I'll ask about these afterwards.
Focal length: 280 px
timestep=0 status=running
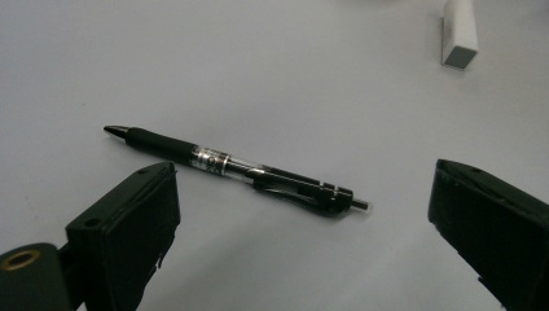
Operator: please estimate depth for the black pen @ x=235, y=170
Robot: Around 14.7 cm.
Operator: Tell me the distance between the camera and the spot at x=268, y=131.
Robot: That's 17.3 cm.
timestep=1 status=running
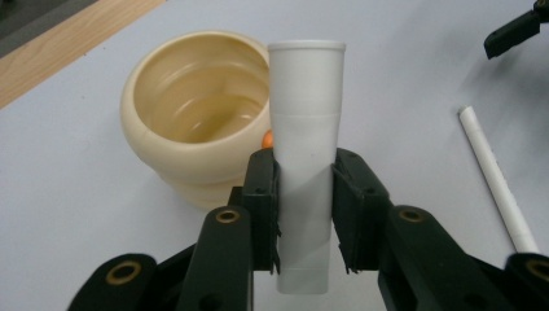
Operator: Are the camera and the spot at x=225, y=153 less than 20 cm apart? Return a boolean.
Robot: true
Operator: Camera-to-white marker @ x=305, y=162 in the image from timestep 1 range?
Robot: The depth is 8.6 cm.
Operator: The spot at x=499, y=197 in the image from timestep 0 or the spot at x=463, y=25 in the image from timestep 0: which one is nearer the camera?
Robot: Closer: the spot at x=499, y=197 in the image from timestep 0
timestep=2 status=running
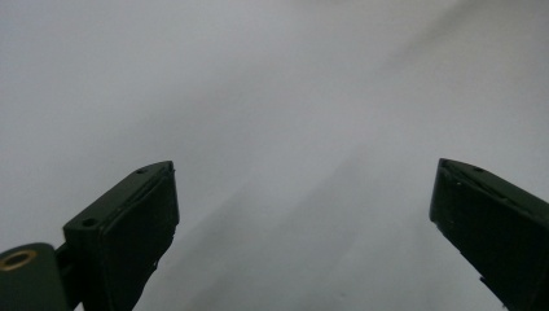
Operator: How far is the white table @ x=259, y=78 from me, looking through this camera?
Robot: Close to 16.2 cm.
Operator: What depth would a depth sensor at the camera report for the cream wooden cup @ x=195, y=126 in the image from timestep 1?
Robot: The depth is 23.2 cm.
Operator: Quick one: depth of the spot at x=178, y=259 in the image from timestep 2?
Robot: Estimated at 11.6 cm.
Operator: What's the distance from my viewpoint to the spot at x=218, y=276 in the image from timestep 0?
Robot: The spot at x=218, y=276 in the image from timestep 0 sits about 12.2 cm away.
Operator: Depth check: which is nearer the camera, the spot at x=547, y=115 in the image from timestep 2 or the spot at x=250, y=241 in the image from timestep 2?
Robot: The spot at x=250, y=241 in the image from timestep 2, by the look of it.
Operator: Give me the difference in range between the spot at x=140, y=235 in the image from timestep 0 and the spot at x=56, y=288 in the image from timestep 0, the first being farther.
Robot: 2.1 cm farther.
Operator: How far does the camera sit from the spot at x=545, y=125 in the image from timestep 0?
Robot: Maybe 19.7 cm.
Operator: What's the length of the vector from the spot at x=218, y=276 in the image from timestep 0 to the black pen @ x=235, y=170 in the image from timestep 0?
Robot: I'd say 5.2 cm.
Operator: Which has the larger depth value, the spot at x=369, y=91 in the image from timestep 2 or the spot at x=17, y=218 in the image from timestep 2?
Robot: That's the spot at x=369, y=91 in the image from timestep 2.
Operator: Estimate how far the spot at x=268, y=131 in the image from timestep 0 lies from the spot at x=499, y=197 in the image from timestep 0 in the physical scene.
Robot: Roughly 12.3 cm.
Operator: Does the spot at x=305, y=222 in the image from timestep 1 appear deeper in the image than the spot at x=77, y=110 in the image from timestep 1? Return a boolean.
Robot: false
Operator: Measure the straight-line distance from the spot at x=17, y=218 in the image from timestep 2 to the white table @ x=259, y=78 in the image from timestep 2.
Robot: Straight line: 13.4 cm.
